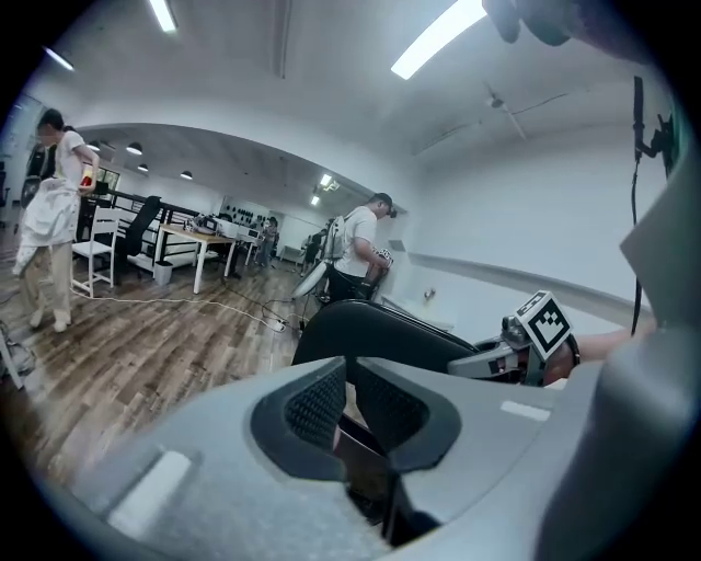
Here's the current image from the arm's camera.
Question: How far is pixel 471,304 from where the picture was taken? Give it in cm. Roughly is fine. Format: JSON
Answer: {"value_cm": 166}

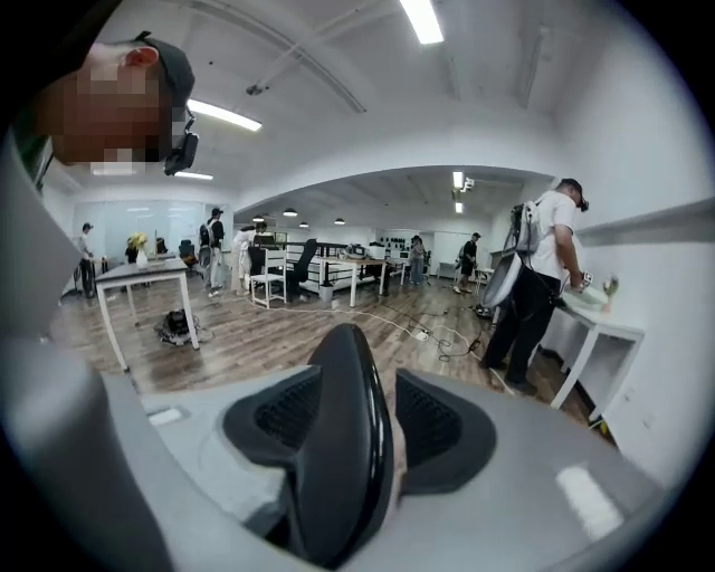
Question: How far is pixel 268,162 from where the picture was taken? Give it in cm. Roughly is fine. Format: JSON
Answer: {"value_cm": 383}

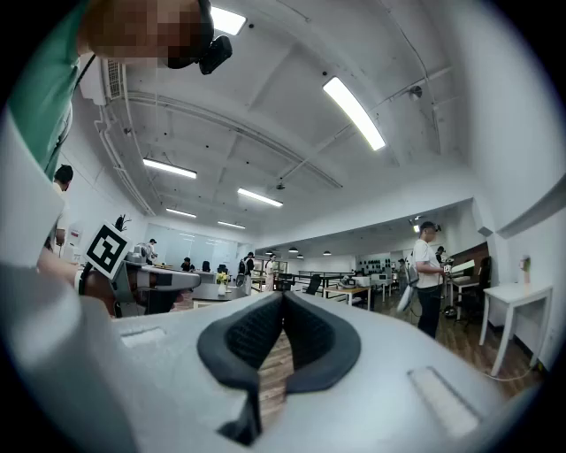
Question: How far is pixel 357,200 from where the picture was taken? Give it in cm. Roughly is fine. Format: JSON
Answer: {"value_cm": 316}

